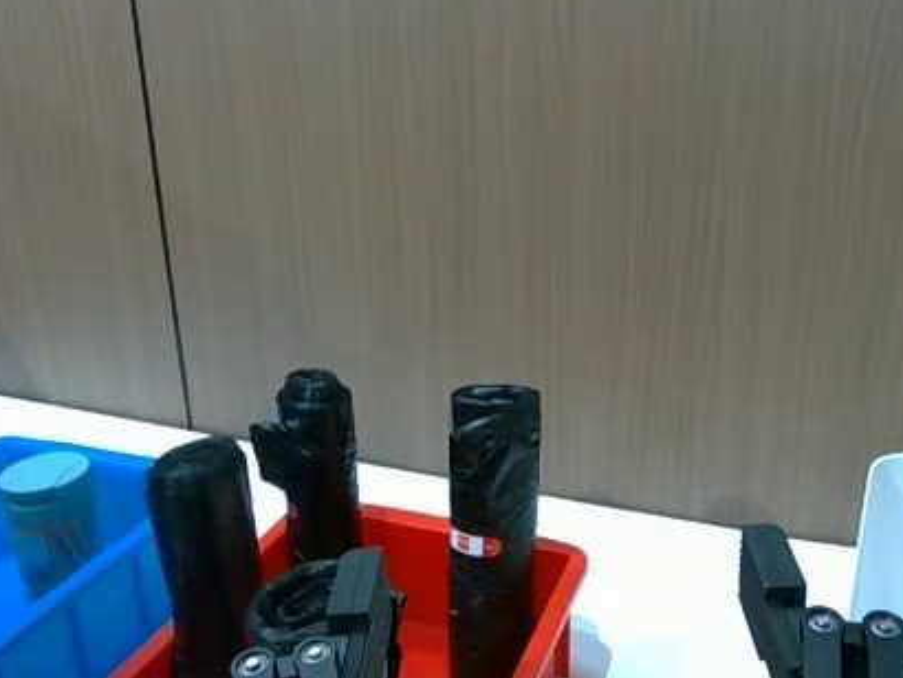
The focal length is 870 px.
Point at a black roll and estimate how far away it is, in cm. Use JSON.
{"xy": [492, 417], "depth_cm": 41.8}
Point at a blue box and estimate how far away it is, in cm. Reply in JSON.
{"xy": [16, 652], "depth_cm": 40.0}
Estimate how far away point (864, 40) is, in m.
0.495
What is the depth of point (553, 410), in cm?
63.4
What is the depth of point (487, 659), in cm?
44.2
